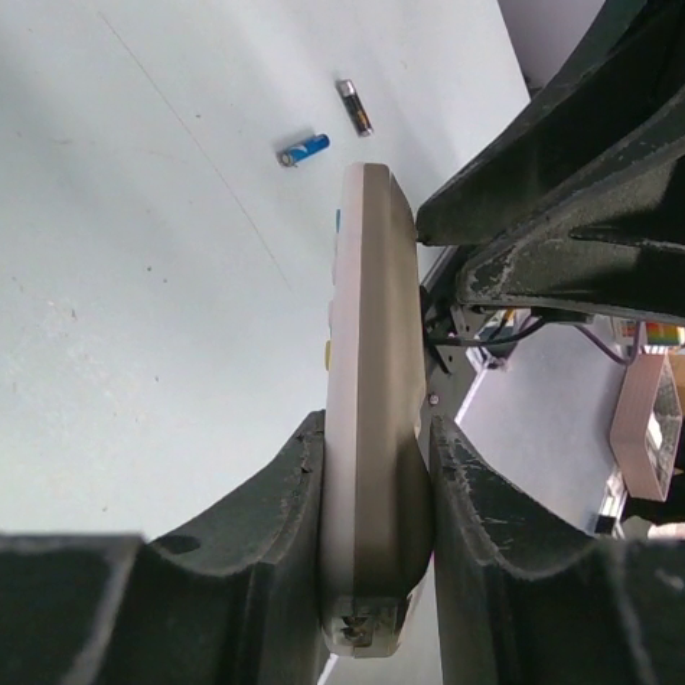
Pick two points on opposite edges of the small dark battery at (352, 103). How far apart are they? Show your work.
Physical span ≈ 4.2 cm
Edges: (342, 81), (367, 135)
Span in pixels = √((367 − 342)² + (135 − 81)²) = 60 px
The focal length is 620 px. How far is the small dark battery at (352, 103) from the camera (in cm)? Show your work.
Depth = focal length × physical span / span in pixels = 620 × 4.2 / 60 = 43.4 cm
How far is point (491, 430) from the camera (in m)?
0.637
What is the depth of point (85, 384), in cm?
31.6
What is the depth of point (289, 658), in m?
0.077
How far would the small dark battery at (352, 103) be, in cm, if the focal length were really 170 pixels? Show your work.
Depth = focal length × physical span / span in pixels = 170 × 4.2 / 60 = 11.9 cm
